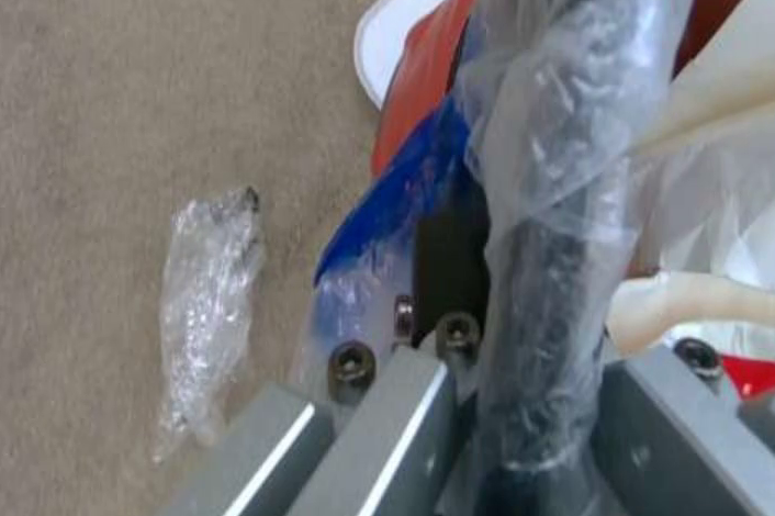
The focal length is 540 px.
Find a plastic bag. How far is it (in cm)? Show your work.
Position in the image: (215, 257)
Edge pixels: (161, 316), (248, 332)
Span in pixels = √((248 − 161)² + (332 − 316)²) = 88 px
Physical span ≈ 6.0 cm
Distance from the camera = focal length × physical span / span in pixels = 540 × 6.0 / 88 = 36.8 cm
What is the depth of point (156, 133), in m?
0.406
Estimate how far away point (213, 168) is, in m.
0.420
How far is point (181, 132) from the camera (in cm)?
41.3
